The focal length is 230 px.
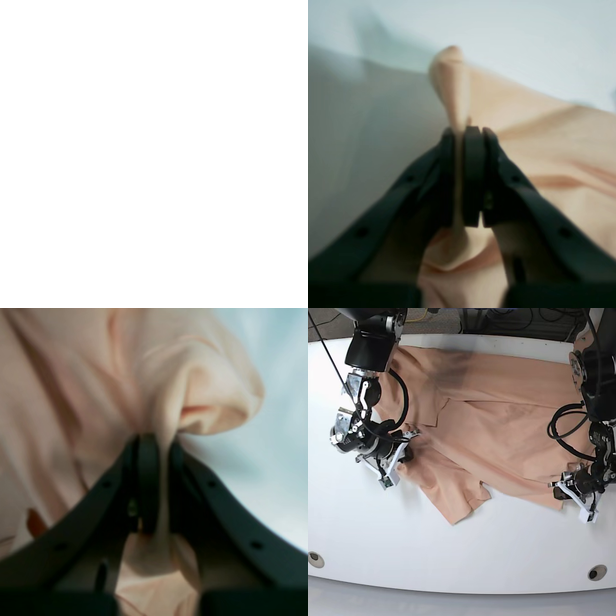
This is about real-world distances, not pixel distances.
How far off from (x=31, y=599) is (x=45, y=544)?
2.4 centimetres

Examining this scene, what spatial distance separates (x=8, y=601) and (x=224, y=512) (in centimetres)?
5.4

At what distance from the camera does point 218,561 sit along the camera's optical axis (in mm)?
70

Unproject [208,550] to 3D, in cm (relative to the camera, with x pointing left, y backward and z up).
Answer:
(-1.8, -7.6, -2.9)

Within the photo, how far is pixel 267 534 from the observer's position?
0.060 meters

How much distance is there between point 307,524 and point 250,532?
0.112 metres

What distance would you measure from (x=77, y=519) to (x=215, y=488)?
0.046m

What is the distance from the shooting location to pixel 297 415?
0.448ft

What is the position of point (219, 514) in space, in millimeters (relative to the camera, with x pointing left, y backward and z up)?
(-19, -68, -15)

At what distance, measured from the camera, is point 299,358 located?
0.432 ft

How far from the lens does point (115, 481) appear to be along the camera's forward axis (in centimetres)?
8.5

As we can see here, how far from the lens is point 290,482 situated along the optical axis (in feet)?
0.454

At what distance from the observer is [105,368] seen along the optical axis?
121mm

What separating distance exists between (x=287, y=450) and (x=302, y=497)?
32mm

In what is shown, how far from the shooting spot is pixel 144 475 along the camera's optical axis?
3.67 inches

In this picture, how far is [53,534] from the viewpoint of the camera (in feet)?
0.205

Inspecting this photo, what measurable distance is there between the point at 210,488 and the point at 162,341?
7.6 centimetres

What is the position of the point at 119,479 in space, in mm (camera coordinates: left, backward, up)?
(13, -86, -7)
